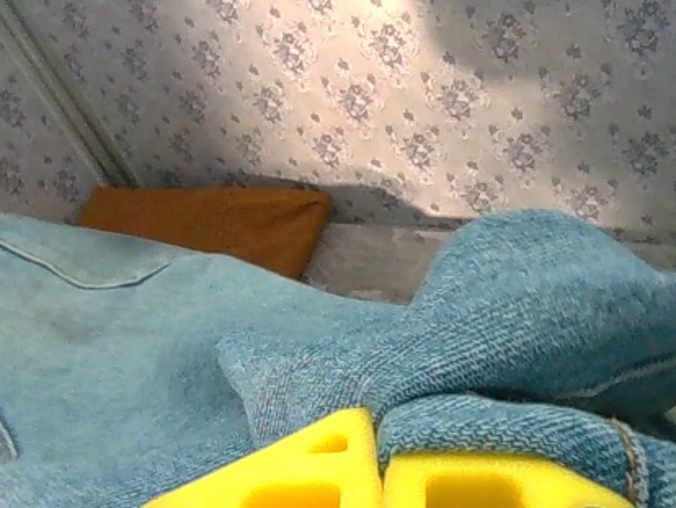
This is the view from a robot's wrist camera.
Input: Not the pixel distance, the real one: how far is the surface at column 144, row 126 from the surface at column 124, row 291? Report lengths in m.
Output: approximately 0.60 m
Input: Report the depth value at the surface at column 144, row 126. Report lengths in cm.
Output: approximately 86 cm
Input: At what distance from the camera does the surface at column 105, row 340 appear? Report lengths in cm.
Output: approximately 30 cm
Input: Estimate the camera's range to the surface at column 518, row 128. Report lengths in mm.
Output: approximately 614 mm
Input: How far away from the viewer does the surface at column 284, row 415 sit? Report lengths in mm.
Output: approximately 110 mm
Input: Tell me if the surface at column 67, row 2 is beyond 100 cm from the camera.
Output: no
